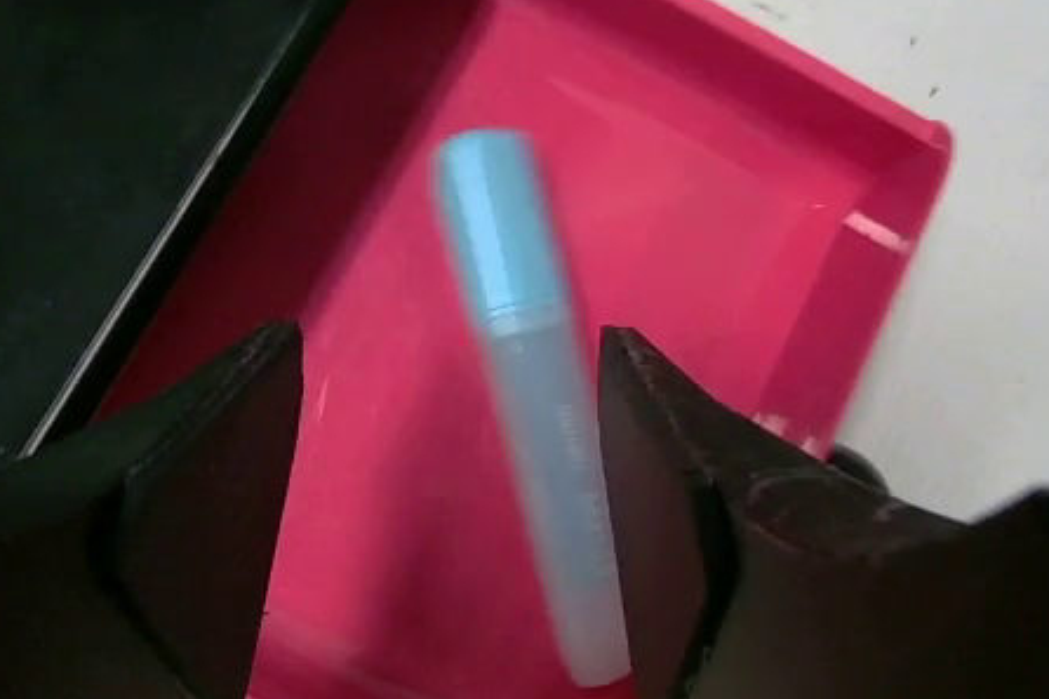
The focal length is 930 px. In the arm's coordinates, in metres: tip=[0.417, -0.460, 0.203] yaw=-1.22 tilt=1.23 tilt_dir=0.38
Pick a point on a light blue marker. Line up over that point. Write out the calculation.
Light blue marker: pixel (532, 398)
Going straight down, the gripper lands at: (480, 410)
Offset right in the picture ≈ 0.012 m
Offset up in the picture ≈ 0.000 m
Picture right, in the arm's axes = (cos(yaw), sin(yaw)) = (cos(-1.22), sin(-1.22)) = (0.344, -0.939)
Picture up, in the arm's axes = (-sin(yaw), cos(yaw)) = (0.939, 0.344)
Move = offset right × picture right + offset up × picture up = 0.012 × (0.344, -0.939) + 0.000 × (0.939, 0.344) = (0.004, -0.011) m
New position = tip + move = (0.417, -0.460) + (0.004, -0.011) = (0.421, -0.471) m
Distance to move = √(0.004² + (-0.011)²) = 0.012 m
Already lined up (within 0.02 m)? 0.012 < 0.02, so yes
